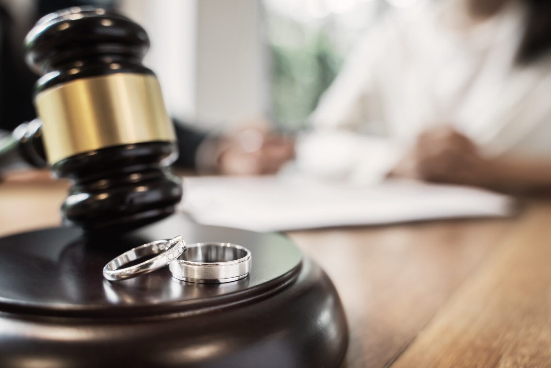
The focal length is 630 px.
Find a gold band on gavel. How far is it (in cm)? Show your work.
Location: (102, 113)
Edges: (42, 121), (163, 106)
Size in pixels = √((163 − 42)² + (121 − 106)²) = 122 px
True size ≈ 4.1 cm
Distance from the camera = focal length × true size / size in pixels = 630 × 4.1 / 122 = 21.2 cm
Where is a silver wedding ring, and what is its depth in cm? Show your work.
Location: (212, 263)
Edges: (168, 266), (250, 260)
Size in pixels = √((250 − 168)² + (266 − 260)²) = 82 px
True size ≈ 2.3 cm
Distance from the camera = focal length × true size / size in pixels = 630 × 2.3 / 82 = 17.7 cm
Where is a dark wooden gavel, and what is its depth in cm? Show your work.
Location: (100, 121)
Edges: (70, 8), (131, 228)
Size in pixels = √((131 − 70)² + (228 − 8)²) = 228 px
True size ≈ 7.8 cm
Distance from the camera = focal length × true size / size in pixels = 630 × 7.8 / 228 = 21.6 cm
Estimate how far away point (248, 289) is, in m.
0.170
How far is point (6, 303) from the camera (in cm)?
16.3
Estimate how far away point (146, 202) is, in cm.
21.7
